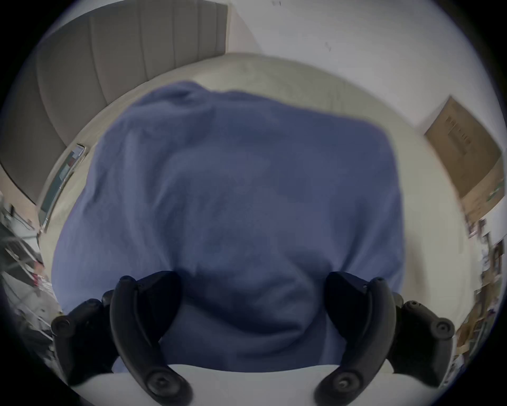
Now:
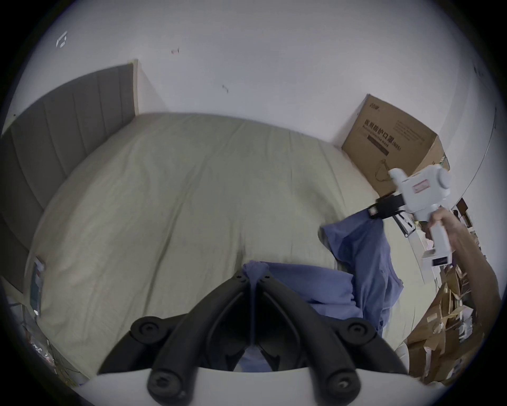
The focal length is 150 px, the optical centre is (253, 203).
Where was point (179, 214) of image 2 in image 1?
[338, 117]
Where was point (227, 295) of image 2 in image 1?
on the gripper
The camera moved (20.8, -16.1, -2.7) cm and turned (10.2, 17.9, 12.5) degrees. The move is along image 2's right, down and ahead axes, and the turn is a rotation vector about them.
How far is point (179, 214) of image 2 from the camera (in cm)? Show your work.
Match in image 1: (338, 117)
Lens distortion: too large to triangulate
Estimated depth ≈ 30.3 cm
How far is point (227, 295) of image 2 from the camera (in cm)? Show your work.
Match in image 1: it moves with the camera, so can't triangulate
Estimated depth ≈ 7.4 cm
